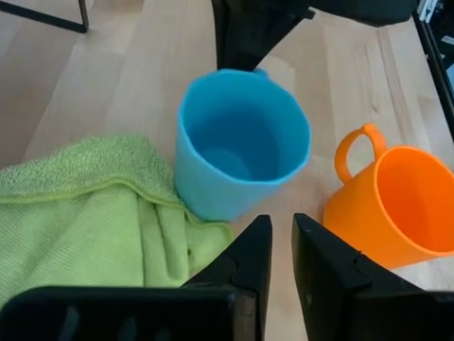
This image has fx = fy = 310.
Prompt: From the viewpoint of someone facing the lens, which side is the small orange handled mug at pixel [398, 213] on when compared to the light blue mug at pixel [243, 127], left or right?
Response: left

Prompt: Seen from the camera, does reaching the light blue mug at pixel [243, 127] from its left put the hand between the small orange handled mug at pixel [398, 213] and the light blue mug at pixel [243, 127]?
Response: no

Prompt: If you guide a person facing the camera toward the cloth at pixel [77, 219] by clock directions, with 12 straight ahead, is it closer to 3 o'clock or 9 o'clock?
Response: 3 o'clock

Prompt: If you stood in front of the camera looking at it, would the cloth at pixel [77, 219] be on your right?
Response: yes

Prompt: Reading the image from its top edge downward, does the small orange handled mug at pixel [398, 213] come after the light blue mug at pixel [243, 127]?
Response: yes

